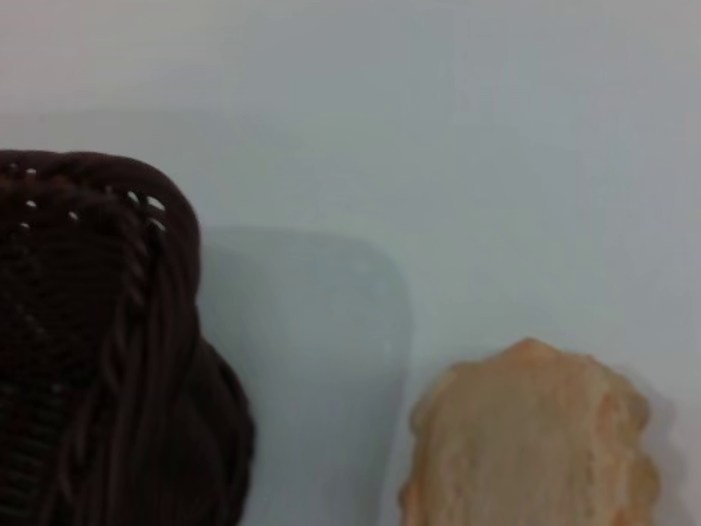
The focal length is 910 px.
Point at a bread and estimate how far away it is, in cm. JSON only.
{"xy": [535, 508], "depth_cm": 21.0}
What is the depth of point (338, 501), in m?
0.273
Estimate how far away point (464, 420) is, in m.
0.229
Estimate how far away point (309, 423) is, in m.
0.290
